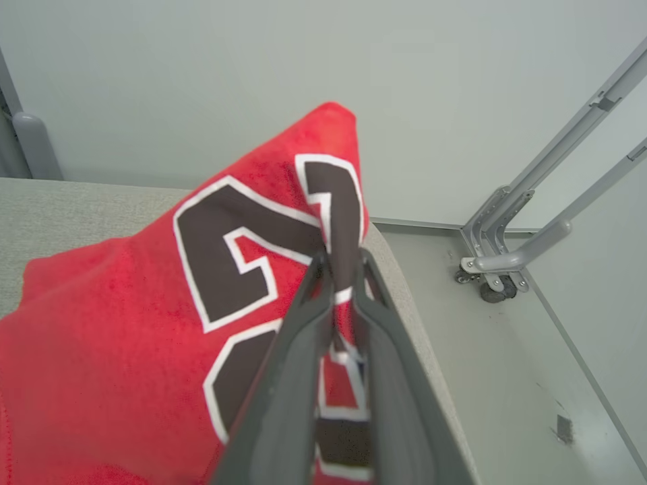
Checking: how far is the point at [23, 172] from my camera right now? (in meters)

0.578 m

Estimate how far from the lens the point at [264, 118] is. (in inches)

22.9 in

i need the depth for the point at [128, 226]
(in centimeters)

29.3 cm

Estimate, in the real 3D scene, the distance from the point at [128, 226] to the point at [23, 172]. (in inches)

18.0 in

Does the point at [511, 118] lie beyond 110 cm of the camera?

Nope

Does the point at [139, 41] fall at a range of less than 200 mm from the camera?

Nope

